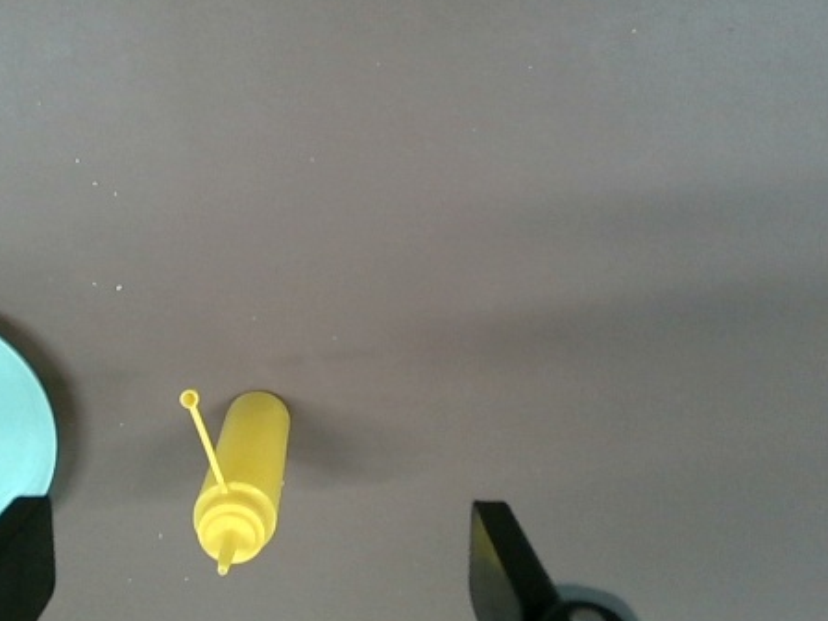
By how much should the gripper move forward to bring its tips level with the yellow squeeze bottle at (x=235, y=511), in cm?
21.5 cm.
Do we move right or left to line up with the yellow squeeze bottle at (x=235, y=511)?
Left.
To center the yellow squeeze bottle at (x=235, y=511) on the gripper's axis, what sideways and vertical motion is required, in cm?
Left: 3.2 cm, then down: 10.5 cm.
